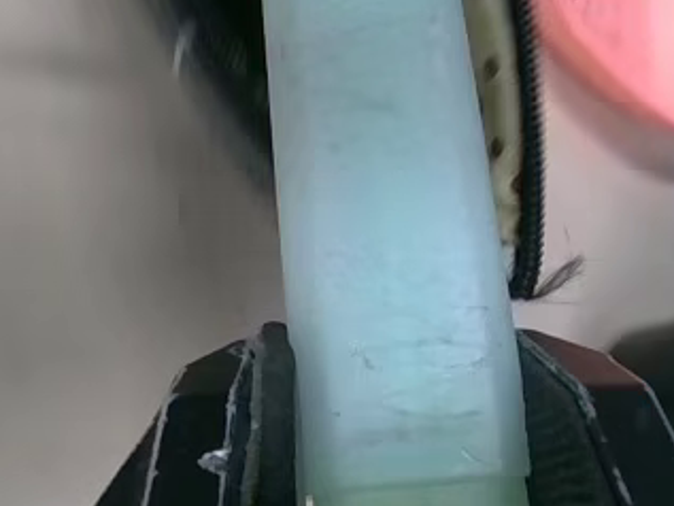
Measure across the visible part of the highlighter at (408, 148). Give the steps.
Physical span ≈ 2.4 cm
Endpoints: (275, 159), (485, 142)
Apparent span = sqrt((485 - 275)^2 + (159 - 142)^2) = 211 px
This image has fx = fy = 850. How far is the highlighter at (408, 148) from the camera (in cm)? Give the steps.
Distance from the camera = focal length * physical span / apparent span = 850 * 2.4 / 211 = 9.7 cm
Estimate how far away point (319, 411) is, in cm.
8.6
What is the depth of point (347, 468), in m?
0.084
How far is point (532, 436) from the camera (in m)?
0.083
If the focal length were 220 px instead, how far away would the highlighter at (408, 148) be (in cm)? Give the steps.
Distance from the camera = focal length * physical span / apparent span = 220 * 2.4 / 211 = 2.5 cm
